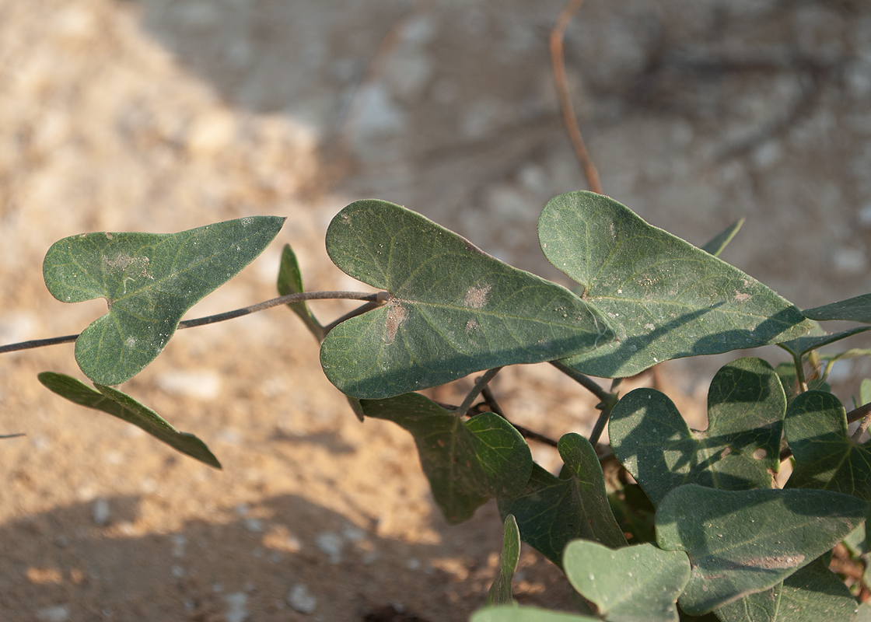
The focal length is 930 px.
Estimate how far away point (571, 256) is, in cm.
17.4
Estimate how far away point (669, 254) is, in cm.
17.4
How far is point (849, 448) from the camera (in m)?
0.175
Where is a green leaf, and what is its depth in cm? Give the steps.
Pixel: (441, 308)
Edge pixels: (334, 260), (610, 337)
Size in the image = √((610 - 334)² + (337 - 260)²) = 287 px
Real size ≈ 5.2 cm
Depth = focal length × real size / size in the image = 930 × 5.2 / 287 = 16.9 cm
